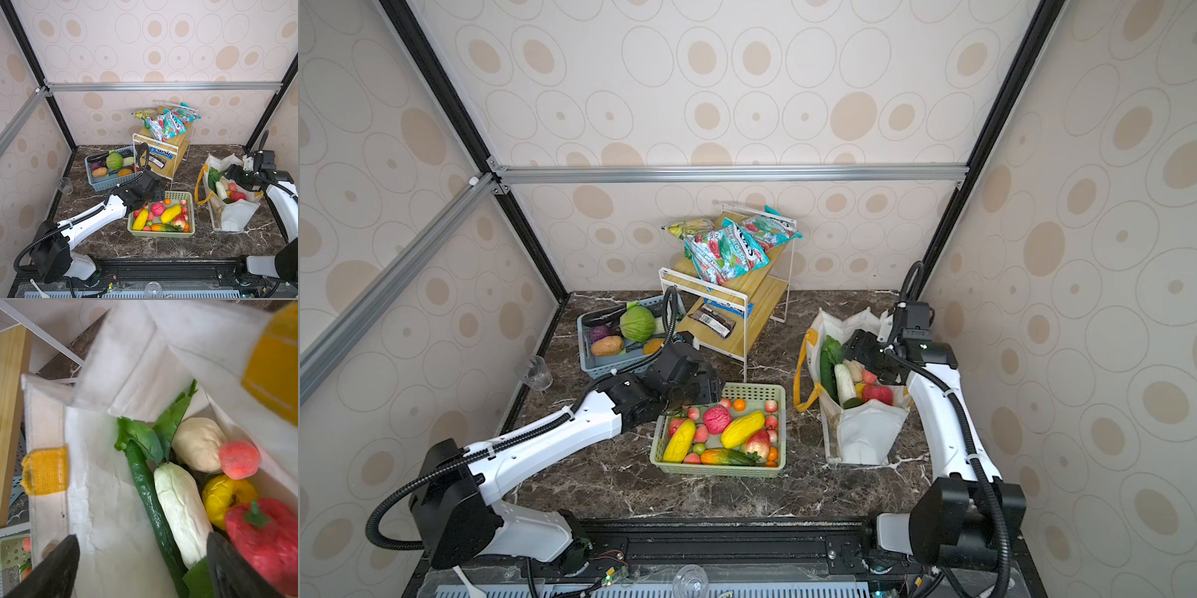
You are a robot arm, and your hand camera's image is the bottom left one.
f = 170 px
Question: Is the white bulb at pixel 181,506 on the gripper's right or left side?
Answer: right

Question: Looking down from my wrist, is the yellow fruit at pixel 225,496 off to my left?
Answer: no

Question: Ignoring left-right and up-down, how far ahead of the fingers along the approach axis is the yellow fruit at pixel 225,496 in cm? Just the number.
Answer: 8.4

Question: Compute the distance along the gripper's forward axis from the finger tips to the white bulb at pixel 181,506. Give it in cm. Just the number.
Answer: 6.8

